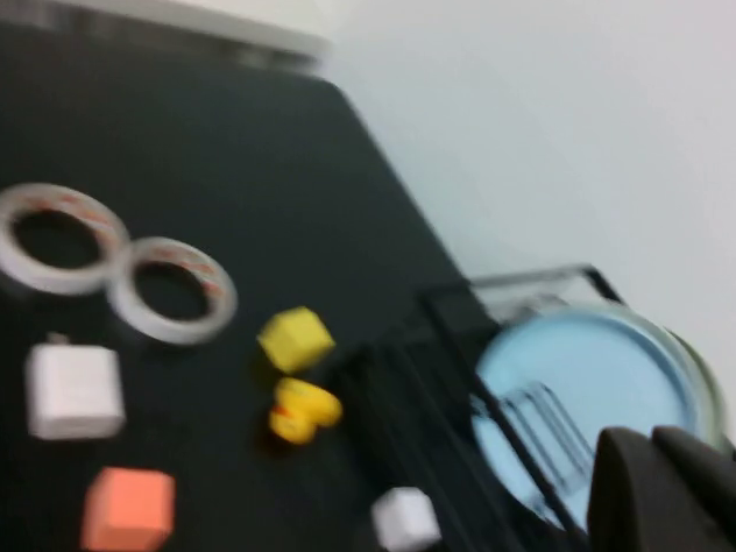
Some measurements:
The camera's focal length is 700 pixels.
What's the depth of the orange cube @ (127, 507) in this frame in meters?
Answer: About 0.390 m
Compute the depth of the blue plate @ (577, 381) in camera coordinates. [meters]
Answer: About 0.620 m
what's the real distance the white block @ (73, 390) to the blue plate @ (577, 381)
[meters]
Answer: About 0.409 m
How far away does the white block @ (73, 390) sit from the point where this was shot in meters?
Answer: About 0.426 m
